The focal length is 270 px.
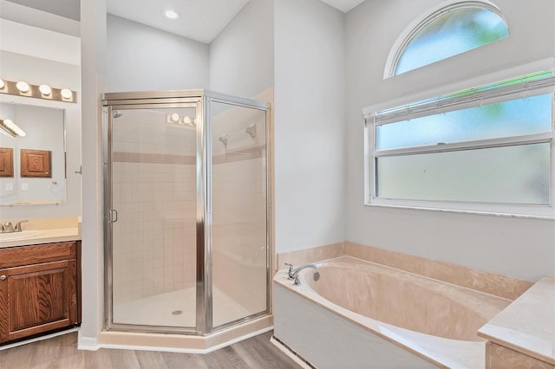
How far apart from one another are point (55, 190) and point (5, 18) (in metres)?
1.46

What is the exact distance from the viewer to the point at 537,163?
5.53ft

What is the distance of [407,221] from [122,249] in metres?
2.38

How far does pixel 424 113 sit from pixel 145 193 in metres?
2.41

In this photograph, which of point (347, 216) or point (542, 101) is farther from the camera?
point (347, 216)

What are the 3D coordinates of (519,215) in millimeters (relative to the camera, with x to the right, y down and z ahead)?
(1512, 192, 1675)

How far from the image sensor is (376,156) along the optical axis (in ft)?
8.40

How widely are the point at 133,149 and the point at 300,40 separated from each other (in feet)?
5.77

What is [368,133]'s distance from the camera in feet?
8.50

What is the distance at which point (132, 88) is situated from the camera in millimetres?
2979

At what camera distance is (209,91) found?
82.9 inches

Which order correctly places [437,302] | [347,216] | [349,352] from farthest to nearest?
[347,216] → [437,302] → [349,352]

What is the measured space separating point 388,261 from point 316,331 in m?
0.99

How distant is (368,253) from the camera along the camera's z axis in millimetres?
2541

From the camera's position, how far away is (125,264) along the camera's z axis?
2238mm

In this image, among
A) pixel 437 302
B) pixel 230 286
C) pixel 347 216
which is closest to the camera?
pixel 437 302

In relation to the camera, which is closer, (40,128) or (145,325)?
(145,325)

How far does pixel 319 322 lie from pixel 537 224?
4.74 ft

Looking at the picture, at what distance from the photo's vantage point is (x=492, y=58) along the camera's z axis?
5.80ft

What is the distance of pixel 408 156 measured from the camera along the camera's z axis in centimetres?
237

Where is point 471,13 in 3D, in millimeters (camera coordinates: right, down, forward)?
(1433, -1266, 1985)

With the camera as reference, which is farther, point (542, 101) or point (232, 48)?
point (232, 48)

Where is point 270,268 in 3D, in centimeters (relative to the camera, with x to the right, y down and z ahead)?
(-6, 74, 238)
